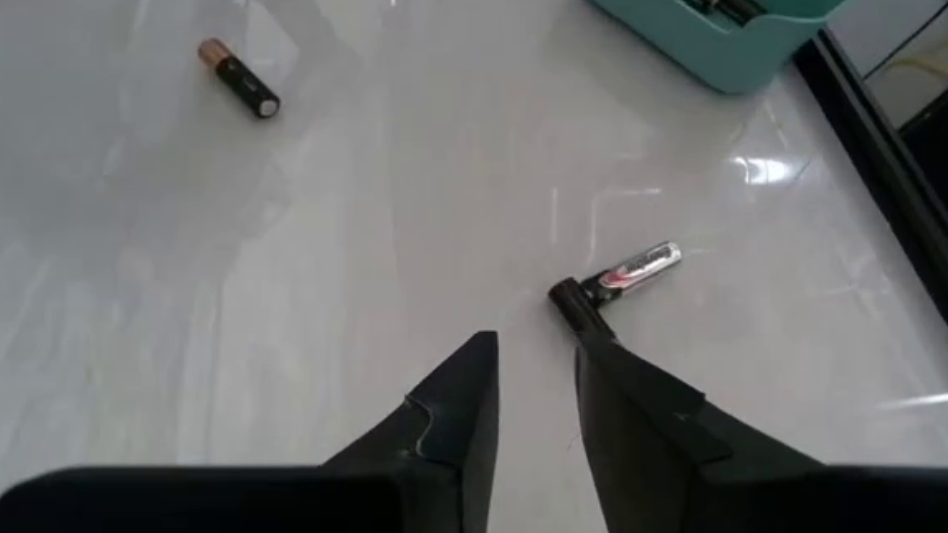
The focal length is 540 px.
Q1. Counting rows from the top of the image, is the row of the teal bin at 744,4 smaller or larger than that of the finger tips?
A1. smaller

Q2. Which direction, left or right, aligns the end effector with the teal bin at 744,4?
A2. right

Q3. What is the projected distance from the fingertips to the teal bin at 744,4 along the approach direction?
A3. 28.2 cm

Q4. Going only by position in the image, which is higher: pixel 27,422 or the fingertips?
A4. the fingertips

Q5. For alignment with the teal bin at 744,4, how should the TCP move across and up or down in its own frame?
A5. right: 15.5 cm and up: 9.2 cm

